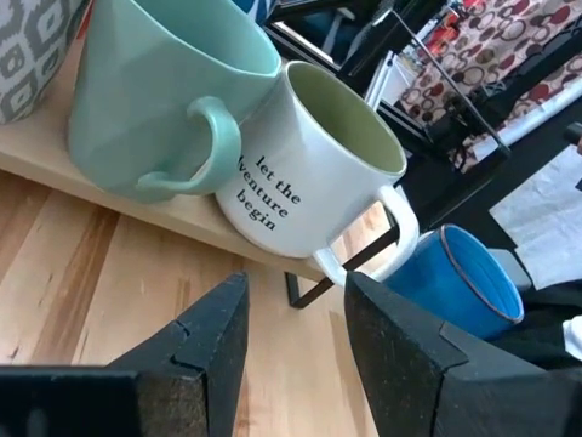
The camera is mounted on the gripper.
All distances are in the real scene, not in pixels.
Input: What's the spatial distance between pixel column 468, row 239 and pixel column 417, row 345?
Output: 29.2 centimeters
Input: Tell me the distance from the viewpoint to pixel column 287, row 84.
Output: 20.0 centimeters
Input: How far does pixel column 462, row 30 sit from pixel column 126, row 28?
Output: 402.9 centimeters
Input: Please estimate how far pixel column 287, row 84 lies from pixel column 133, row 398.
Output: 18.7 centimeters
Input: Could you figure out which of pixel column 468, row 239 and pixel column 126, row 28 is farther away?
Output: pixel column 468, row 239
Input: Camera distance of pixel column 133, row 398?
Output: 3.3 centimeters
